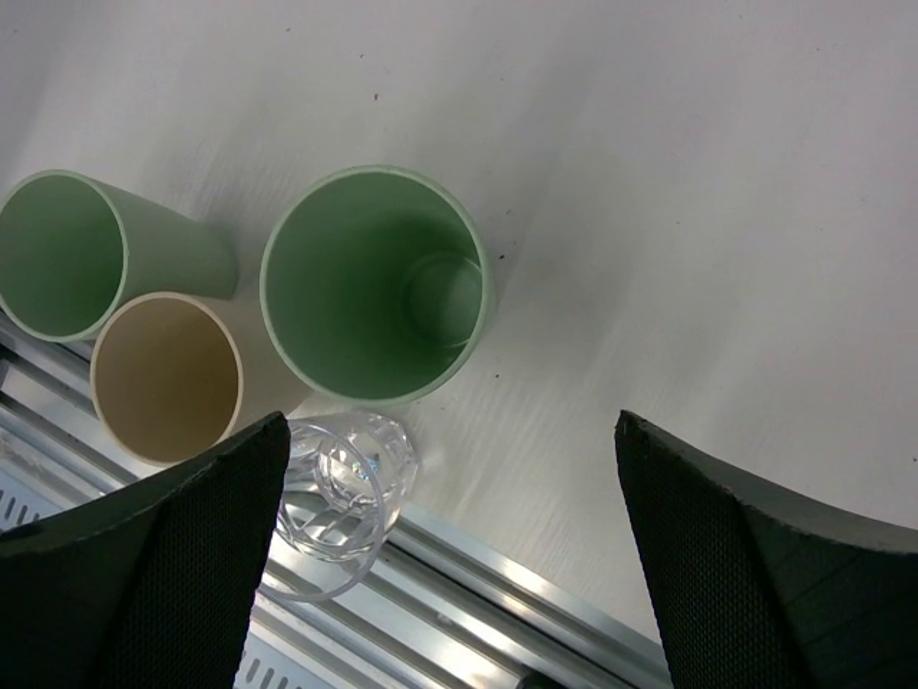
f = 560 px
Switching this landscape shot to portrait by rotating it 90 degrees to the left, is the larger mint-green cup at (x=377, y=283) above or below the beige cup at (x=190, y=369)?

above

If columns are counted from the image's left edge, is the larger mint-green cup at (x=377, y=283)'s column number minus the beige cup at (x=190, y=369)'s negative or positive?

positive

